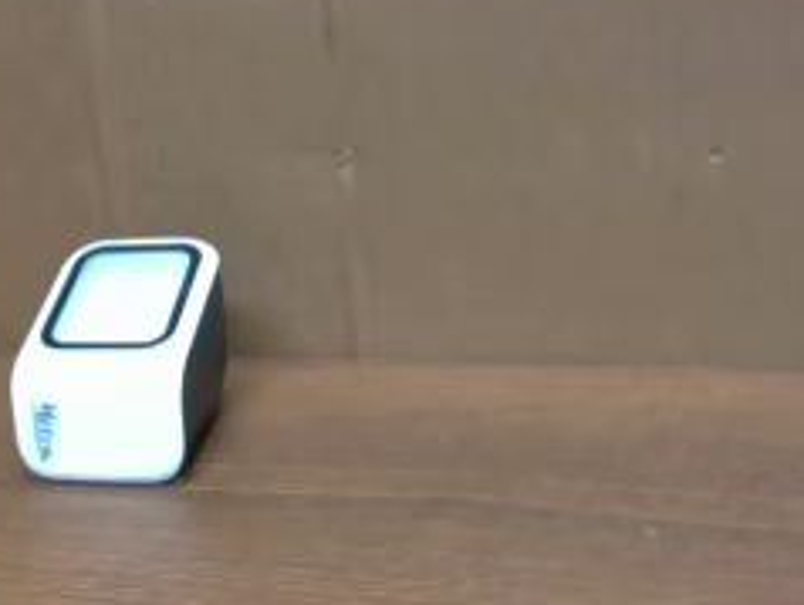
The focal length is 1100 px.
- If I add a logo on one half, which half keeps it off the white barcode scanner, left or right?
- right
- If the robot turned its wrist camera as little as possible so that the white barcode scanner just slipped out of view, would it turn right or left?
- right
